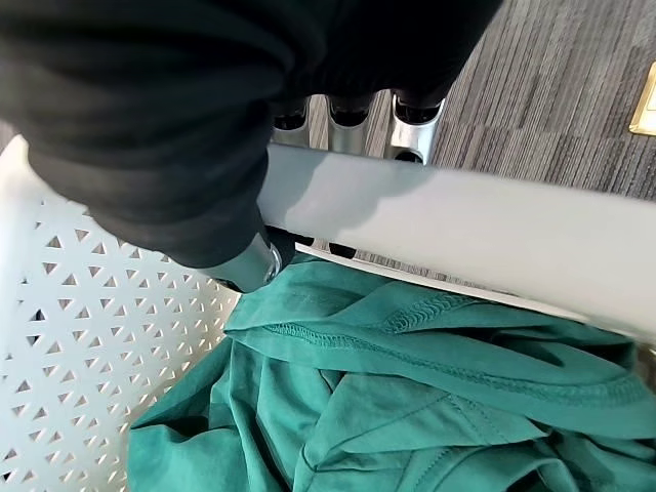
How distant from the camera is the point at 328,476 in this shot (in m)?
0.155

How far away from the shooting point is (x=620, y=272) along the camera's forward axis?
0.241 ft

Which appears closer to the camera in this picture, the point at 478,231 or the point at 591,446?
the point at 478,231

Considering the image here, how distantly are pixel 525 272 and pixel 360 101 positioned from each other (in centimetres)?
7.3

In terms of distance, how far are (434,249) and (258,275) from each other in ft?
0.168

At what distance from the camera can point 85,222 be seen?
0.448 ft

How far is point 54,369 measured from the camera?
0.146 meters

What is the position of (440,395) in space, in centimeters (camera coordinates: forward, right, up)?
(13.7, 5.4, -5.6)

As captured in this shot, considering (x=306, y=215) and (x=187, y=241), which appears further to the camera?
(x=306, y=215)

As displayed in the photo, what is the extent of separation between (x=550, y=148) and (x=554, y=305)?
2.291ft

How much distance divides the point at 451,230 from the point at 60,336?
0.164 metres

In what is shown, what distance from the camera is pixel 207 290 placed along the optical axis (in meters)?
0.219

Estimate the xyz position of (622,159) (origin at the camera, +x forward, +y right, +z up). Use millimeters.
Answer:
(560, 541, 178)

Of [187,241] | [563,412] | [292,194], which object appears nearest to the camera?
[187,241]

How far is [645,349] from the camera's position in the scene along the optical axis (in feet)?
0.394

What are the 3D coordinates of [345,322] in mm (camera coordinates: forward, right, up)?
(154, 16, -29)

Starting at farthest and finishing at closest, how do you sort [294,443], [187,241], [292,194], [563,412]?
[294,443]
[563,412]
[292,194]
[187,241]

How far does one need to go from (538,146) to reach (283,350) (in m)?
0.699

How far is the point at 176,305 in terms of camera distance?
7.89 inches

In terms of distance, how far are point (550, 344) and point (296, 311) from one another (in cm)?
11.0

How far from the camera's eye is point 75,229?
0.435 ft

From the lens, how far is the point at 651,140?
0.543m
